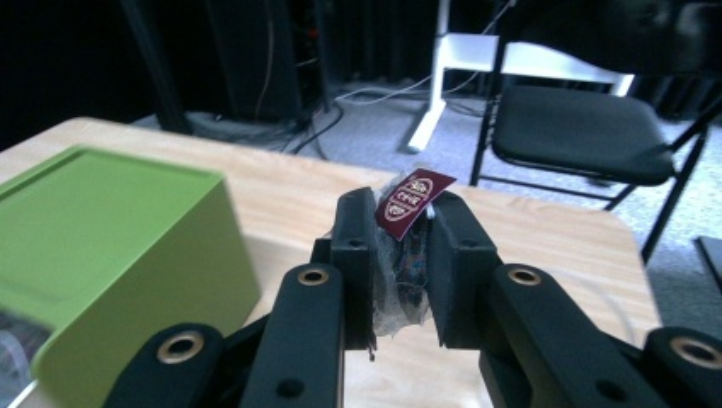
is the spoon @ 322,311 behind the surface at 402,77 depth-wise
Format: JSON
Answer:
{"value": null}
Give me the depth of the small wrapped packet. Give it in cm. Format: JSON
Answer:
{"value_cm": 9.3}
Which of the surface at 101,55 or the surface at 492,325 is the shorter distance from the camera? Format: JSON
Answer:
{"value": "surface at 492,325"}
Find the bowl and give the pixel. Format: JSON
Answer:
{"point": null}
